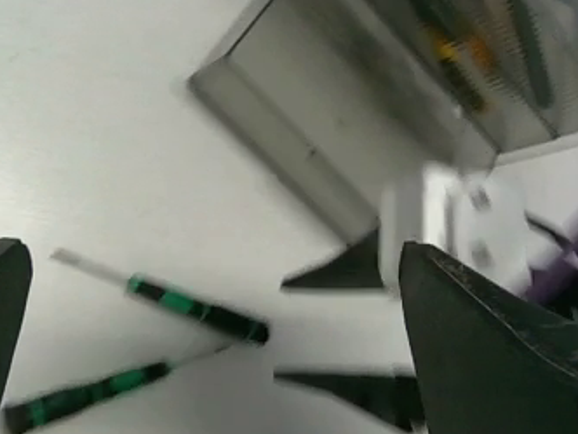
Prompt: How far from the surface at [512, 131] is the surface at [4, 276]?
Response: Roughly 48.2 centimetres in a straight line.

Prompt: How much is the distance from the surface at [155, 396] to the surface at [491, 370]?
Response: It comes to 32.8 centimetres.

Prompt: Estimate the camera's range to the surface at [155, 396].
Response: 40.0 centimetres, roughly.

